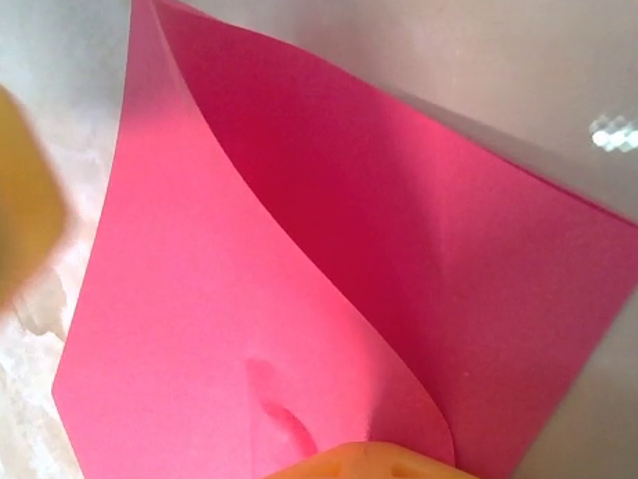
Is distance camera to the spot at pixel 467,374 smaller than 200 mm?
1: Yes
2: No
1
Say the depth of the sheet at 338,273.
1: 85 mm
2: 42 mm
1
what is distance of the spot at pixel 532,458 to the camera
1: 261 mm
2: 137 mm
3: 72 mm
3
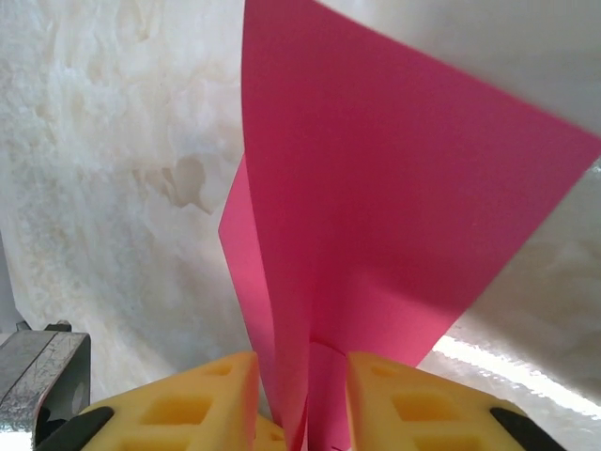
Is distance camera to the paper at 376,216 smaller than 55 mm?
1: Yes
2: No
2
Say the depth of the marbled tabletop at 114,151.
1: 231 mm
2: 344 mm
1
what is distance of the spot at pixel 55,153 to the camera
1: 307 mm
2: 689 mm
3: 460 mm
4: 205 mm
1
